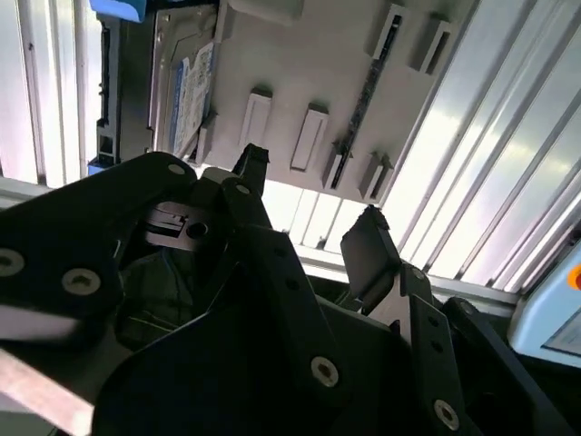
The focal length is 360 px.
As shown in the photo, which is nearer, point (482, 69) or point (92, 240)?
point (92, 240)

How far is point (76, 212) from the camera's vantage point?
0.07m

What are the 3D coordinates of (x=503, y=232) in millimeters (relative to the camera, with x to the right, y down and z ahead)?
(218, 16, 363)

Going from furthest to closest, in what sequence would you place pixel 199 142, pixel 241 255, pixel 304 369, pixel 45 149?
pixel 45 149 > pixel 199 142 > pixel 241 255 > pixel 304 369

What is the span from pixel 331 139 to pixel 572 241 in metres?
0.27

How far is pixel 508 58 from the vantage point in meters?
0.28

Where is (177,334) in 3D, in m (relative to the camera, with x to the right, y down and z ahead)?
(-0.021, 0.022, 0.067)

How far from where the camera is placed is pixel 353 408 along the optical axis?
6.6cm

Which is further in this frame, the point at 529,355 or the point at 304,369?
the point at 529,355

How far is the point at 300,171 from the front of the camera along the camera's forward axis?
0.31 m

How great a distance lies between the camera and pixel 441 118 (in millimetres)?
304

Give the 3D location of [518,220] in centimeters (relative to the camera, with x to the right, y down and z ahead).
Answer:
(22.8, 0.4, 35.5)

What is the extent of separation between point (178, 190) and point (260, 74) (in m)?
0.21

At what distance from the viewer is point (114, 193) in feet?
0.27

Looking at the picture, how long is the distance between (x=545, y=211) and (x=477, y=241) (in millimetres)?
68

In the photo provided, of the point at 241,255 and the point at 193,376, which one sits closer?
the point at 193,376

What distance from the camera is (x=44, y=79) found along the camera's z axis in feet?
0.95

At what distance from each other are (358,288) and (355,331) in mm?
48

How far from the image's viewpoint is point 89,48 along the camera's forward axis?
27.8 cm

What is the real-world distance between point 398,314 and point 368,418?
3.8cm

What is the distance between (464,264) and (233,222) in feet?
1.17

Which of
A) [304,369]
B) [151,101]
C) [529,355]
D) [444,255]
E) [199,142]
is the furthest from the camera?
[529,355]

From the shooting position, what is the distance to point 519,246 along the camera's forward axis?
37.1 centimetres
